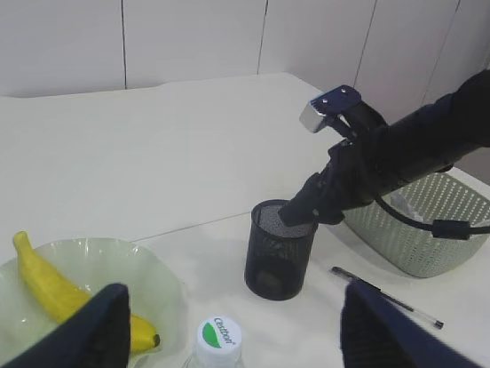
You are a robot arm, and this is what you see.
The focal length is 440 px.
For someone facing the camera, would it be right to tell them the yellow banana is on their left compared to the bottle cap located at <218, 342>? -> No.
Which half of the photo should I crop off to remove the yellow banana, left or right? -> Left.
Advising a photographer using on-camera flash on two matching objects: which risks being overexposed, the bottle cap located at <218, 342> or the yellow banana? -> The bottle cap.
